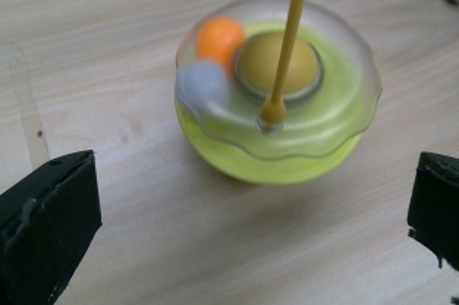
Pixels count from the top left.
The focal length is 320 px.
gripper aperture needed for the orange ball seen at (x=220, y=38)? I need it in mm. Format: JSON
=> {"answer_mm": 19}
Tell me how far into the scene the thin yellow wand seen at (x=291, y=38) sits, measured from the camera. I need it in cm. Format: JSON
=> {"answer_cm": 8.8}
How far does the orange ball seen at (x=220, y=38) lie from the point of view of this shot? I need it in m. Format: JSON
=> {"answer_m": 0.138}
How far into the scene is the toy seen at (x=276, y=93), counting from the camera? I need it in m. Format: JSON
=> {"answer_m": 0.105}
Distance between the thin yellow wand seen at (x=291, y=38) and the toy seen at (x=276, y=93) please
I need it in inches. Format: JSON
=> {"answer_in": 0.8}
